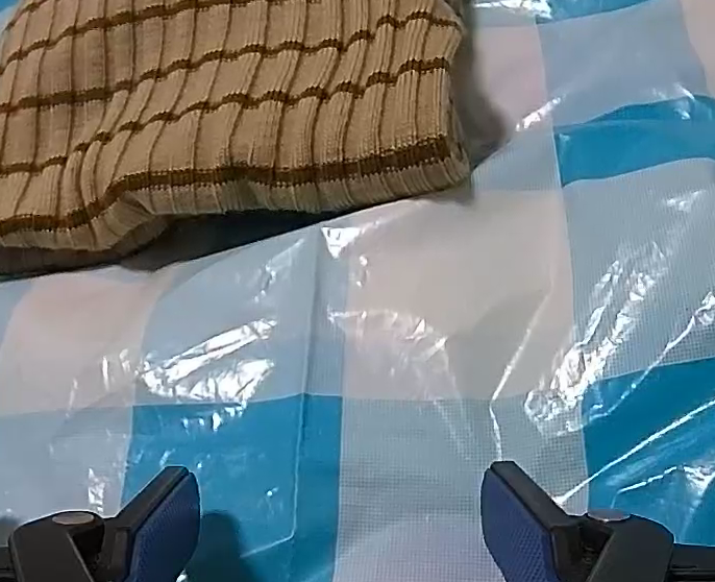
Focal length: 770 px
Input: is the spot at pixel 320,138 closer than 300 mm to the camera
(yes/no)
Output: Yes
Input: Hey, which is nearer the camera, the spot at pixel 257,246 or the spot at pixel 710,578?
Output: The spot at pixel 710,578
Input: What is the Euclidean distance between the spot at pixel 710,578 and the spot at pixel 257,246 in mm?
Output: About 158 mm
